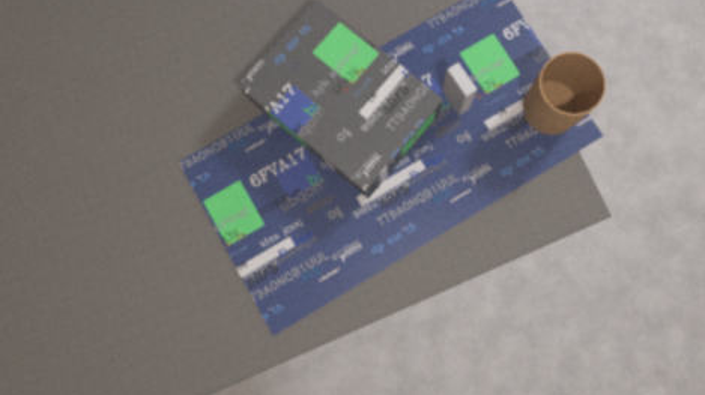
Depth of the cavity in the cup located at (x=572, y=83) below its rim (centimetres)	10
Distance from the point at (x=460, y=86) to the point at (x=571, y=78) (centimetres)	15
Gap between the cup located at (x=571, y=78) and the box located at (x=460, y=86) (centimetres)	7
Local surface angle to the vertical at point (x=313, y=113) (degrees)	90
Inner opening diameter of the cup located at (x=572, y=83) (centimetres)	7
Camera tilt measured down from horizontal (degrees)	82
